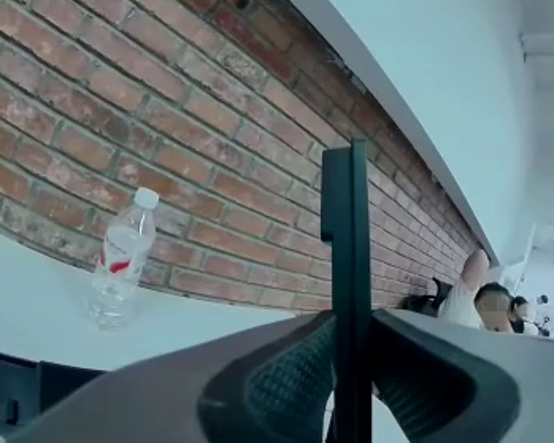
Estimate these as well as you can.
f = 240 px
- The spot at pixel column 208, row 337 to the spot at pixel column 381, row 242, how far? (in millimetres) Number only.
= 678
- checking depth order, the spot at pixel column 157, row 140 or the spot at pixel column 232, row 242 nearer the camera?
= spot at pixel column 157, row 140
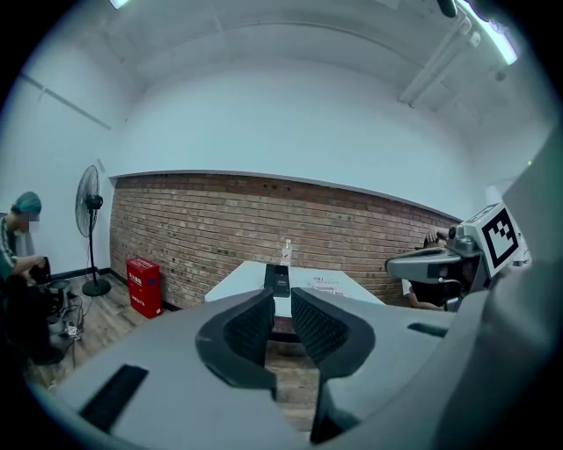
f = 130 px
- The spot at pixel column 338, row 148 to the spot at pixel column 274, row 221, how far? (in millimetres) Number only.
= 786
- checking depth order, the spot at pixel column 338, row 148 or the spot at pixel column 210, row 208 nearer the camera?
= spot at pixel column 338, row 148
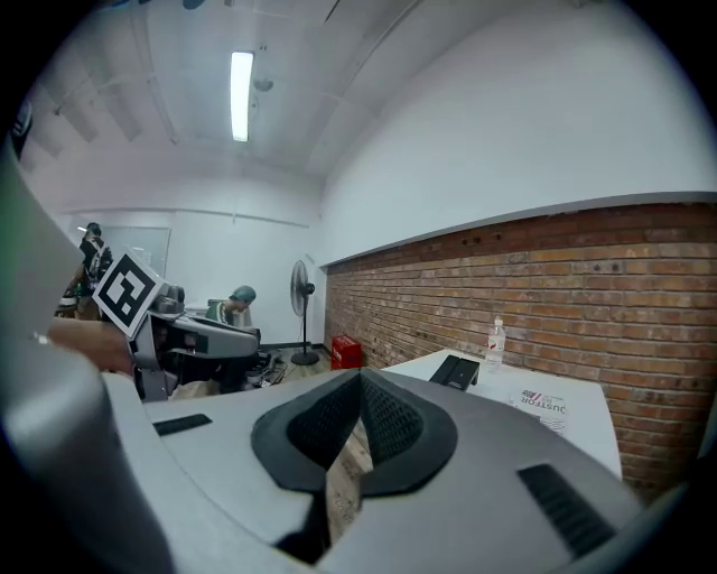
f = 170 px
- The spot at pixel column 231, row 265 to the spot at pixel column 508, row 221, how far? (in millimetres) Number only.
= 3144
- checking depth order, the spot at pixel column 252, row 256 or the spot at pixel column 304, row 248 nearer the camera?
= spot at pixel column 252, row 256
